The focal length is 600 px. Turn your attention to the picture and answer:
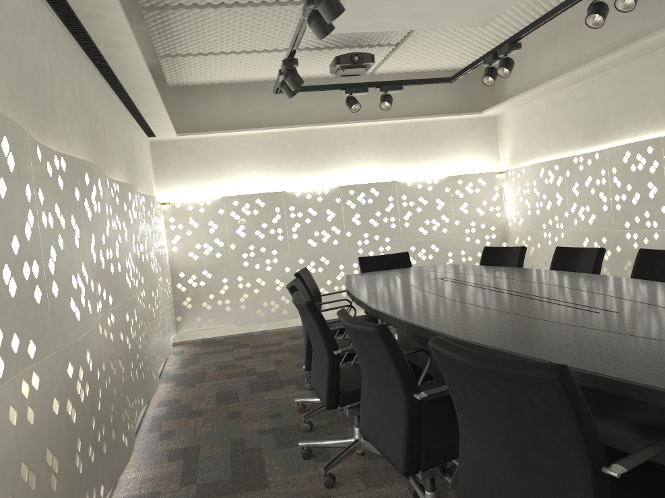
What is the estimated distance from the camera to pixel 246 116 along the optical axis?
6.09 metres

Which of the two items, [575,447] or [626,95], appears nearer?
[575,447]

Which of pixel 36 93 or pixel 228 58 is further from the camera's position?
pixel 228 58

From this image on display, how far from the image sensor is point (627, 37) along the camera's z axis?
4.45 meters

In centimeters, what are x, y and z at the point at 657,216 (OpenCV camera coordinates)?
(232, -23, 427)

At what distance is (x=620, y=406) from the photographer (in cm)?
170

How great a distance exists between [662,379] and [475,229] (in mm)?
5274

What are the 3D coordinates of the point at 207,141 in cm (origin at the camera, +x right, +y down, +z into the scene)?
(-127, -109, 602)

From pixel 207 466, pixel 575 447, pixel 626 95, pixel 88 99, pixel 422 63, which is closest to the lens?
pixel 575 447

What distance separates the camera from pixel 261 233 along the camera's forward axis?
19.7ft

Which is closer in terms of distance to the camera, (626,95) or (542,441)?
(542,441)

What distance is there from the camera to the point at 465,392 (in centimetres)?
139

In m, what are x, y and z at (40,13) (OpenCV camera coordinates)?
(-1.11, -0.90, 2.26)

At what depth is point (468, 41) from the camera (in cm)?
522

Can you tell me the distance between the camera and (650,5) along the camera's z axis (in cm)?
419

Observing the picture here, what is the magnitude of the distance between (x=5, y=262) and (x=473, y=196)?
18.1ft

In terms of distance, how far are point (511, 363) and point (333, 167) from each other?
5.21 m

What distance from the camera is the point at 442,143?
649cm

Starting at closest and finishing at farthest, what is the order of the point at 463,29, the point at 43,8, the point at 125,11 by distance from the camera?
the point at 43,8 → the point at 125,11 → the point at 463,29

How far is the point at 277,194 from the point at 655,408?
187 inches

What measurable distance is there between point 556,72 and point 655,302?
380 centimetres

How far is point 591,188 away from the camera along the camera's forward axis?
4.96m

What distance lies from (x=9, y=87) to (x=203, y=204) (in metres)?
4.13
